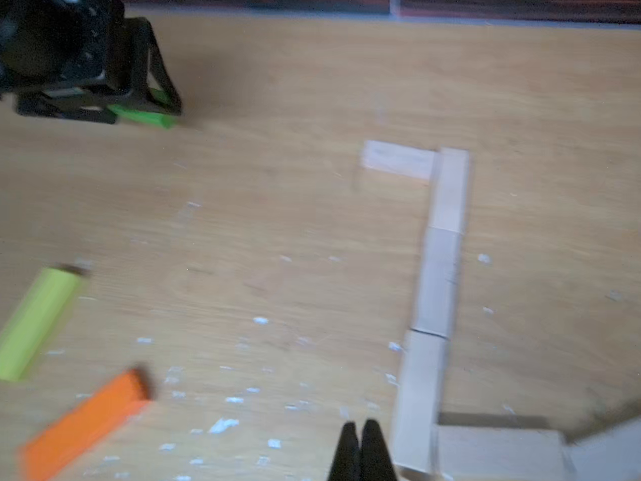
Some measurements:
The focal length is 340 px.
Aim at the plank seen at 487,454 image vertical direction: Down.
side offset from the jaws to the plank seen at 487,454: Right: 0.095 meters.
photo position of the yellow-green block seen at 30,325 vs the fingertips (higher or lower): Higher.
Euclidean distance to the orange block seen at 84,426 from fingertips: 0.274 meters.
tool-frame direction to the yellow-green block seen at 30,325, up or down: Down.
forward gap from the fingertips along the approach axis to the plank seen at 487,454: 0.094 meters.
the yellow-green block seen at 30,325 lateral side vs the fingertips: Left.
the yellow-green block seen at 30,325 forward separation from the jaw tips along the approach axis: 0.173 meters.
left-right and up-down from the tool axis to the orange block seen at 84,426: Left: 0.207 meters, down: 0.142 meters.
